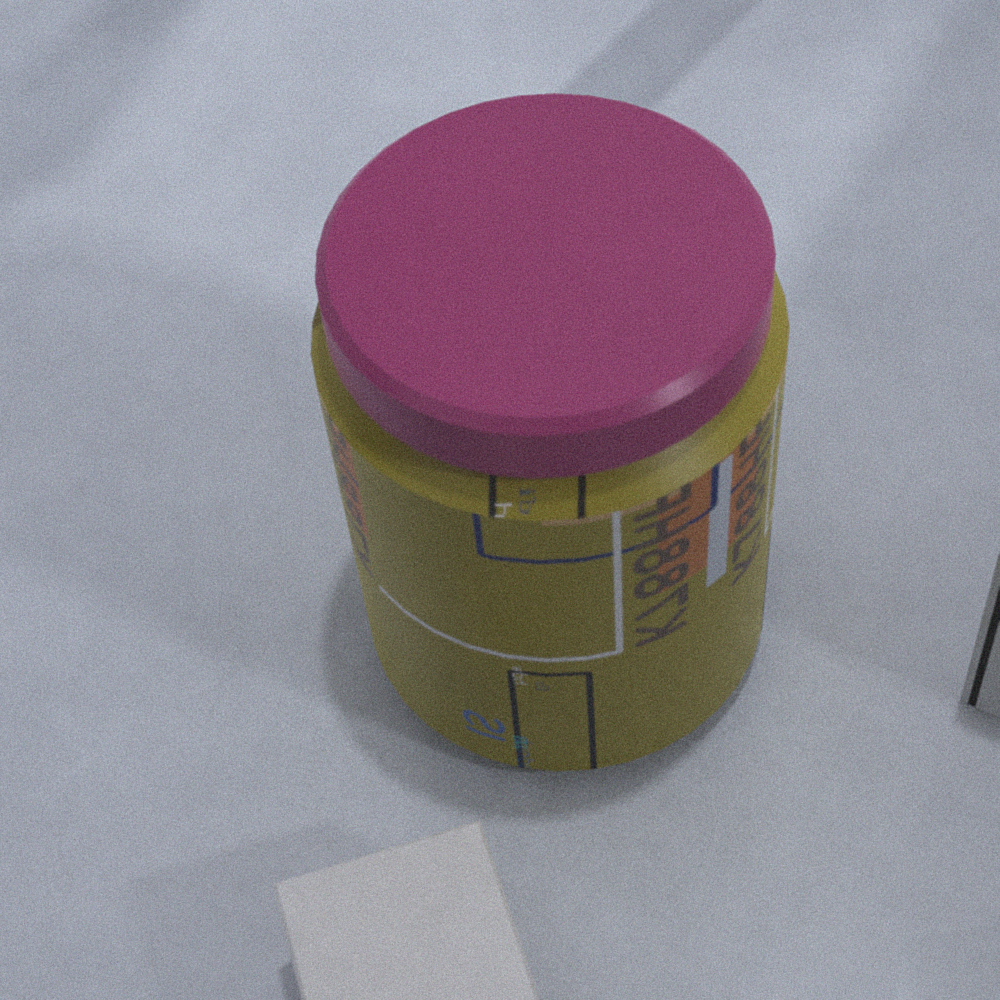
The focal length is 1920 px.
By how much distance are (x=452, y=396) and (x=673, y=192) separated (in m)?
0.055

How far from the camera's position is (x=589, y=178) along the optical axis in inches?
12.64

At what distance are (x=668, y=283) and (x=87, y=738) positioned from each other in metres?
0.164

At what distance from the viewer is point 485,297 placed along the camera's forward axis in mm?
307

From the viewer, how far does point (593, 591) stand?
1.060ft

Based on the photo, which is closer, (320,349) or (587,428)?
(587,428)

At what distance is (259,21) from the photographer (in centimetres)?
51.9

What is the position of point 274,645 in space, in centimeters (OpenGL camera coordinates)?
(-4.7, -3.1, -40.3)

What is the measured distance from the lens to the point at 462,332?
30.3 cm

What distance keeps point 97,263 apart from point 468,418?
20.5 centimetres

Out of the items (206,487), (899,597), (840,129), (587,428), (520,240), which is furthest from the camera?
(840,129)

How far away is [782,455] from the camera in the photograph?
42.3cm

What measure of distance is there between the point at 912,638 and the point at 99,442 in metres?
0.186

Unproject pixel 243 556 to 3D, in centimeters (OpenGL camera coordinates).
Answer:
(-5.6, -1.2, -41.7)

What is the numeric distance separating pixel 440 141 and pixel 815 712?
14.0 cm

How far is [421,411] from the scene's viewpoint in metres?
0.297

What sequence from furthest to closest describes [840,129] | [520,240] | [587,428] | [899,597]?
1. [840,129]
2. [899,597]
3. [520,240]
4. [587,428]

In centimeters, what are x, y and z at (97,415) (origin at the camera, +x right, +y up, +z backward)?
(-9.3, 2.0, -44.2)

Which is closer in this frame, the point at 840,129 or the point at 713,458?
the point at 713,458

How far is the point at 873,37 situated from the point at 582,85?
0.077 metres

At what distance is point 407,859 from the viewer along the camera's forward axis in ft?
1.107

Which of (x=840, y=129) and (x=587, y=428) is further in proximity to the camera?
(x=840, y=129)

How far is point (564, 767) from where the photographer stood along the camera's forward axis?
1.226 feet
